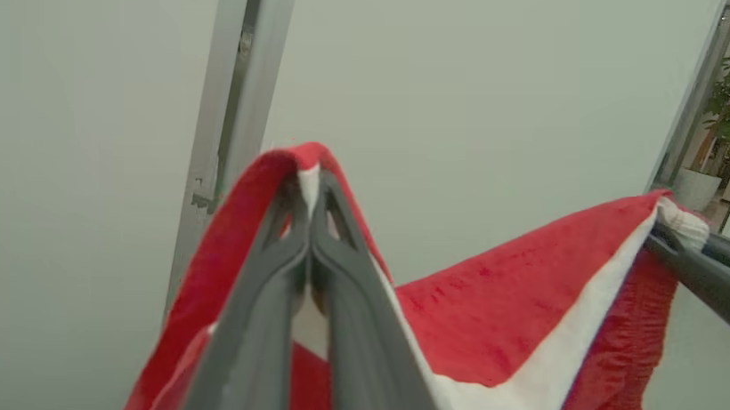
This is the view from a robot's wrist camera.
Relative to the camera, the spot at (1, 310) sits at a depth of 17 inches.
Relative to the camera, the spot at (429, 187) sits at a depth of 27 inches.
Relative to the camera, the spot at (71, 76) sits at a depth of 15 inches.
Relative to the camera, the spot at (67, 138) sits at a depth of 15 inches.
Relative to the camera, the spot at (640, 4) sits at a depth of 30 inches.
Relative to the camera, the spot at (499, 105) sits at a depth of 27 inches.
